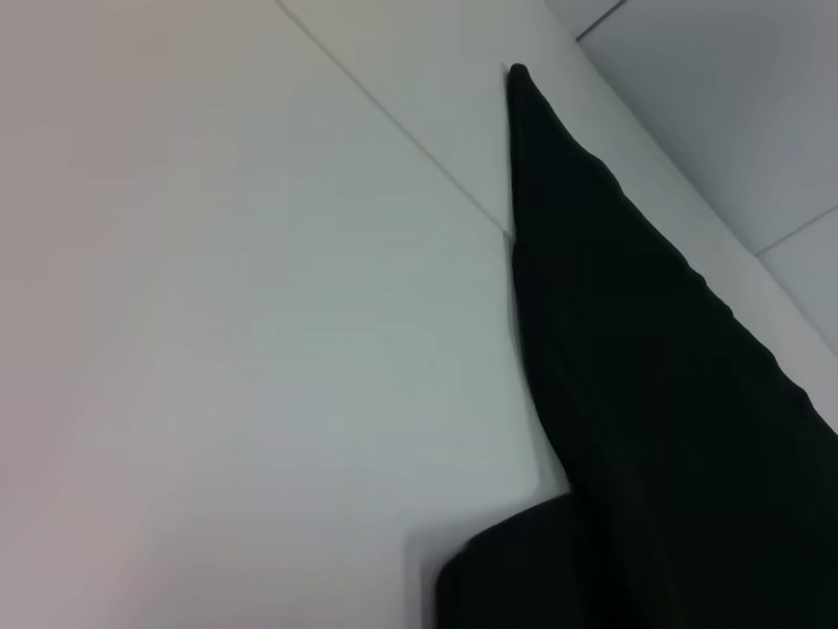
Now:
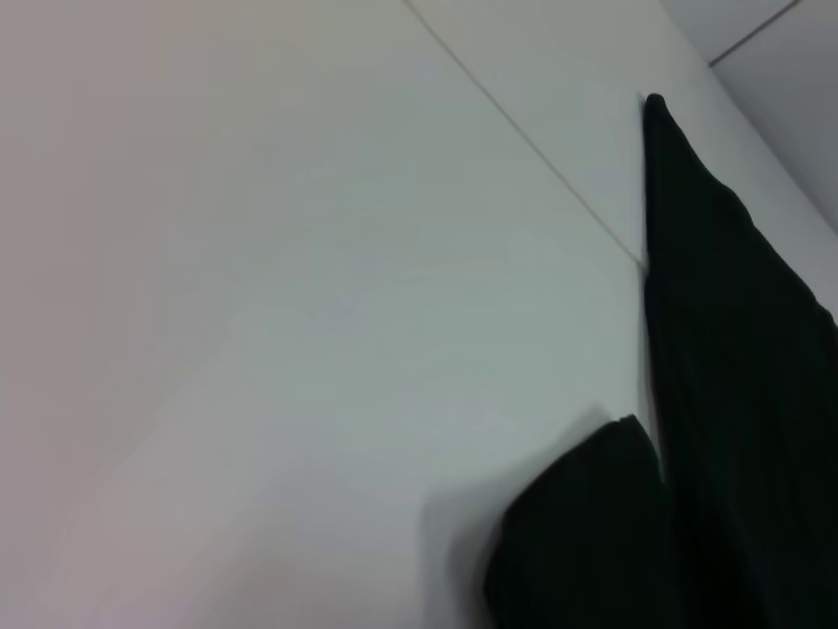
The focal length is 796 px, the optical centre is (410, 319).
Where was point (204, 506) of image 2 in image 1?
out of view
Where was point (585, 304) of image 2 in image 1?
[447, 276]
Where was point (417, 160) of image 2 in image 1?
[244, 124]
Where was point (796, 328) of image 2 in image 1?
[669, 292]
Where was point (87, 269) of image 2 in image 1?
out of view
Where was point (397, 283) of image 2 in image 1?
[217, 259]
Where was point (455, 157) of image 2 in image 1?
[292, 123]
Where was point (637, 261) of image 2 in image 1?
[503, 231]
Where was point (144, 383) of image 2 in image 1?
out of view
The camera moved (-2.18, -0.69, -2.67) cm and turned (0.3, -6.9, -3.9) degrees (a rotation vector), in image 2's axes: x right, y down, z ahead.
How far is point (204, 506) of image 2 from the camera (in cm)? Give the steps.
Same point in image 1: out of view, so can't triangulate
Estimated depth: about 16.6 cm
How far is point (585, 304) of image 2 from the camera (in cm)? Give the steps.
Same point in image 1: (447, 276)
Lens distortion: small
Without the rotation = (447, 276) rotated by (-0.3, 6.9, 3.9) degrees = (547, 286)
Disparity in x = 547 - 585 = -38 px
Pixels from centre = 547 - 410 = 137 px
Depth = (focal length * move right - pixels from centre * move ahead) / disparity = (796 * (-2.18) - 137 * (-2.67)) / (-38) = (-1735.28 - (-365.79)) / (-38) = -1369.49 / (-38) = 36.0 cm
